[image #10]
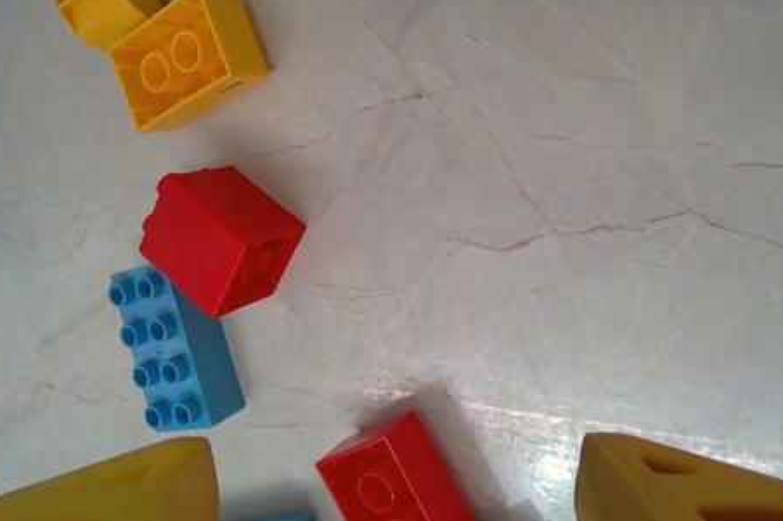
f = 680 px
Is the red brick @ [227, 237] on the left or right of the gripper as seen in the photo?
left
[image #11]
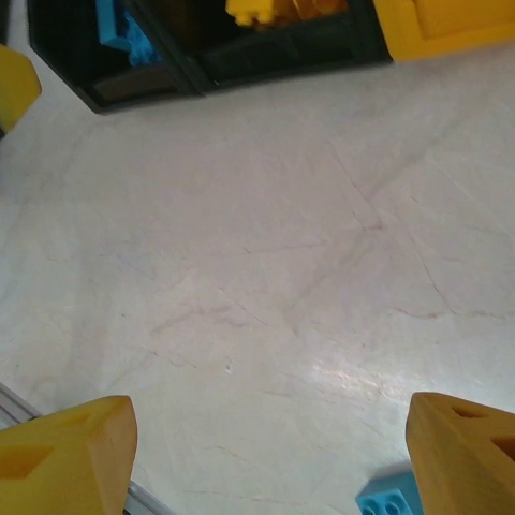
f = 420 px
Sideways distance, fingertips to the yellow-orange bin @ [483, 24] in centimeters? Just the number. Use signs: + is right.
8.1
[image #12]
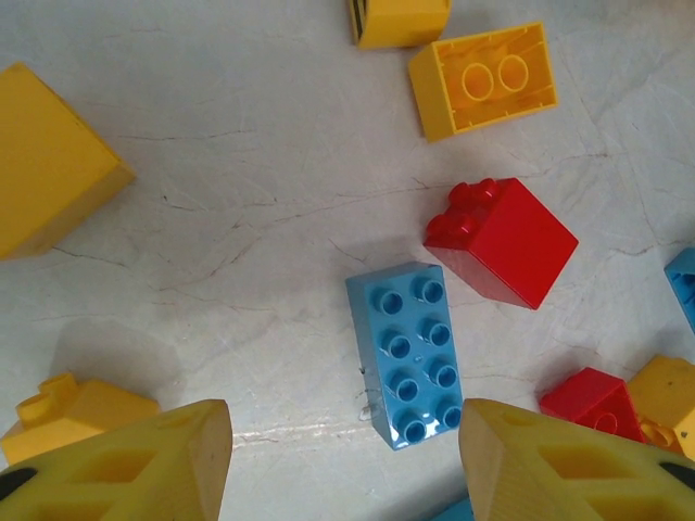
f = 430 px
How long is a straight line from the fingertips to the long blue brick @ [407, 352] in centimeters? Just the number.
6.0
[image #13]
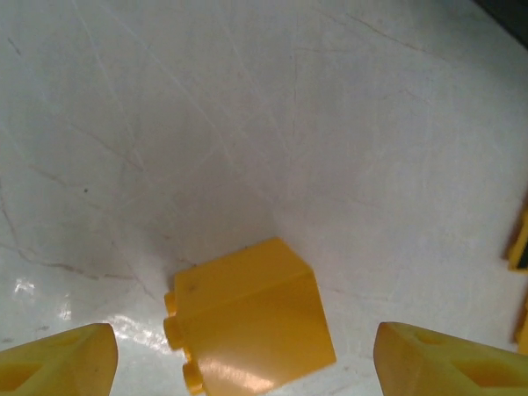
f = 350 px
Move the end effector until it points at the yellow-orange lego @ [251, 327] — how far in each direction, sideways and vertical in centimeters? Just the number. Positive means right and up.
(0.2, 0.5)
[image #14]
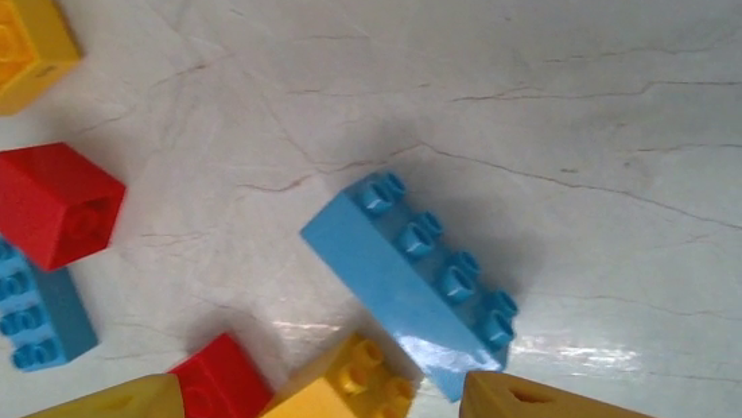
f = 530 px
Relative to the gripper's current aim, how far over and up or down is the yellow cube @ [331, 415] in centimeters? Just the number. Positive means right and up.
(0.4, -5.7)
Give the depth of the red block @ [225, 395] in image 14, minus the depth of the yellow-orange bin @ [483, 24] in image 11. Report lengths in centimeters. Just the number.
3.2
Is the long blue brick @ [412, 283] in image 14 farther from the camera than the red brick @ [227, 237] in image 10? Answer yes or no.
No
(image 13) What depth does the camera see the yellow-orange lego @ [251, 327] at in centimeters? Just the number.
9.1
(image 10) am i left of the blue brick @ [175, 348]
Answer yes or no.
No
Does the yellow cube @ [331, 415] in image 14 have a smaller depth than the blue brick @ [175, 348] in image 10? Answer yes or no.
Yes
